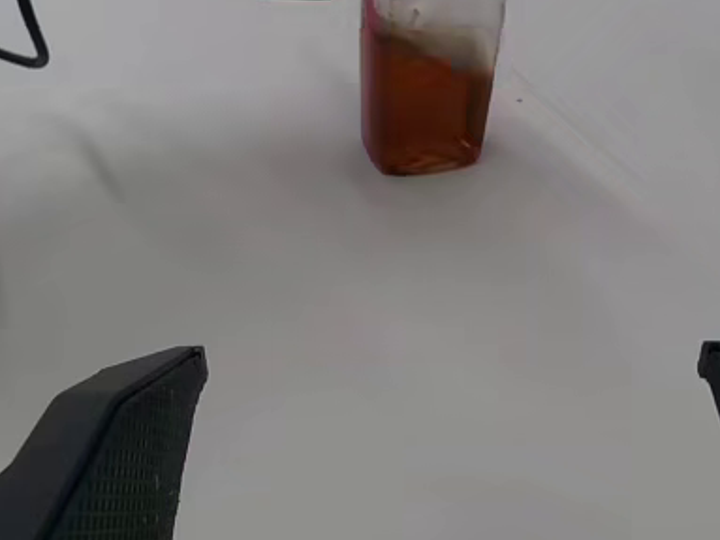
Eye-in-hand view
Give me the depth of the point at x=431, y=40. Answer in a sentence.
Looking through the camera, the point at x=431, y=40 is about 12.3 in away.
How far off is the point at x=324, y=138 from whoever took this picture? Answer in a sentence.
In this image, the depth of the point at x=324, y=138 is roughly 14.7 in.
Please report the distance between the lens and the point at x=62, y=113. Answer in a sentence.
The range from the camera to the point at x=62, y=113 is 15.2 in.
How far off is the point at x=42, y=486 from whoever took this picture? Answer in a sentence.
As far as I can tell, the point at x=42, y=486 is 2.5 in from the camera.
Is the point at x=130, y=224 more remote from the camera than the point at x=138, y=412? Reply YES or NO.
YES.
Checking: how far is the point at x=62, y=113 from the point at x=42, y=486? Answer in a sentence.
Measured in 3D, the distance from the point at x=62, y=113 to the point at x=42, y=486 is 14.1 in.
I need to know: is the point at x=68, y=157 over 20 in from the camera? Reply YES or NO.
NO.
